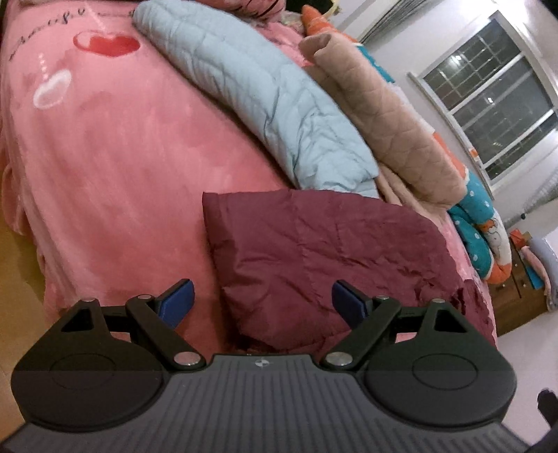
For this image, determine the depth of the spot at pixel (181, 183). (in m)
0.185 m
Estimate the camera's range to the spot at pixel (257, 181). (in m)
0.235 m
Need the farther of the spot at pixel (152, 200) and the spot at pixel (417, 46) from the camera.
the spot at pixel (417, 46)
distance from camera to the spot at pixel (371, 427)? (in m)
0.036 m
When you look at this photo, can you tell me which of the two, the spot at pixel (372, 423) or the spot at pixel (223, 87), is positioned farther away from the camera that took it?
the spot at pixel (223, 87)
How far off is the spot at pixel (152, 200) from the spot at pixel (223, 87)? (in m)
0.146 m
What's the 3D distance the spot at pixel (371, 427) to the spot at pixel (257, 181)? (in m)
0.216 m
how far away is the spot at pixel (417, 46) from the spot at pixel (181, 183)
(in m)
2.528 m
